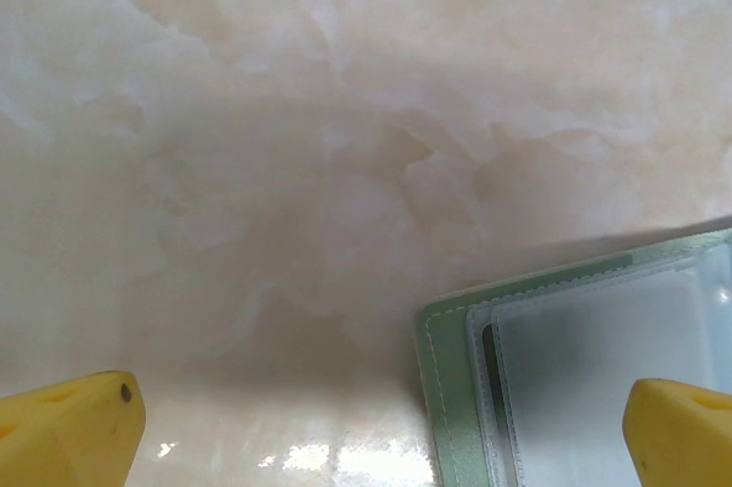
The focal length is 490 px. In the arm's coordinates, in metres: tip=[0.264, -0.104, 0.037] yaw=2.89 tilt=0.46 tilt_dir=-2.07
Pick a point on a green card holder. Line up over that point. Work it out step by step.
Green card holder: pixel (573, 378)
Going straight down, the gripper lands at: (370, 360)
Error right in the picture: about 0.051 m
Error up in the picture: about -0.005 m
Picture right, in the arm's axes = (cos(yaw), sin(yaw)) = (cos(2.89), sin(2.89)) = (-0.969, 0.249)
Picture up, in the arm's axes = (-sin(yaw), cos(yaw)) = (-0.249, -0.969)
Move = error right * picture right + error up * picture up = 0.051 * (-0.969, 0.249) + (-0.005) * (-0.249, -0.969) = (-0.048, 0.018) m
Goal = tip + move = (0.264, -0.104) + (-0.048, 0.018) = (0.216, -0.086) m
Length of the move = sqrt((-0.048)^2 + 0.018^2) = 0.051 m
Lined up to begin with (within 0.02 m)? 0.051 >= 0.02, so no
